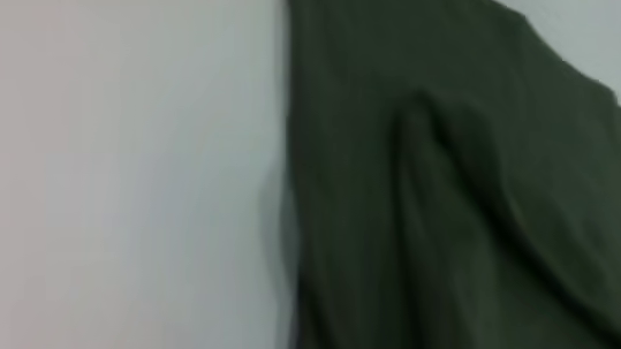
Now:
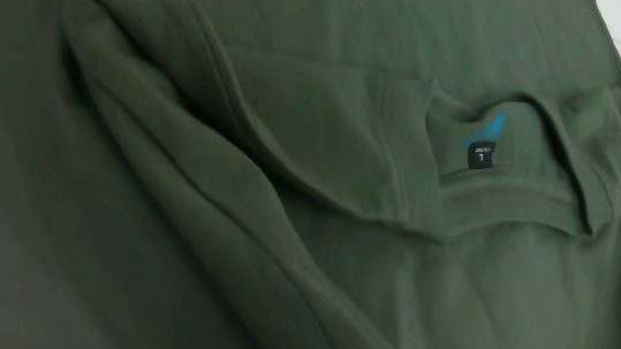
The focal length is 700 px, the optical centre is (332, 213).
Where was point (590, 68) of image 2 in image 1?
out of view
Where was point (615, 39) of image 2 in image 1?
out of view
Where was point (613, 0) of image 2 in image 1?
out of view
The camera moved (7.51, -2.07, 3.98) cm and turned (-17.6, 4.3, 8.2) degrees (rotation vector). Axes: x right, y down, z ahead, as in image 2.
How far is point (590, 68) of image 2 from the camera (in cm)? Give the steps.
Match in image 1: out of view, so can't triangulate
Estimated depth ≈ 50.2 cm
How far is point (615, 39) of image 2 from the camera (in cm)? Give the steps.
Match in image 1: out of view, so can't triangulate
Estimated depth ≈ 55.2 cm
